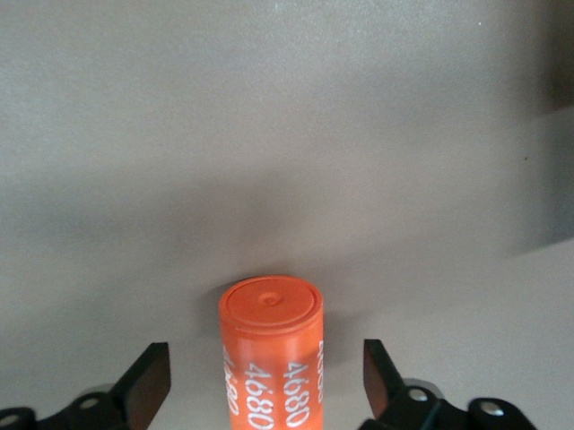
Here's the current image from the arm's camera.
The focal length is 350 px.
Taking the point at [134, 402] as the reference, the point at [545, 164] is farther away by 5.2 centimetres.
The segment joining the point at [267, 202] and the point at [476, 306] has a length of 13.2 centimetres.
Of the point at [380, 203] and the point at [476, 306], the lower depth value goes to the point at [380, 203].
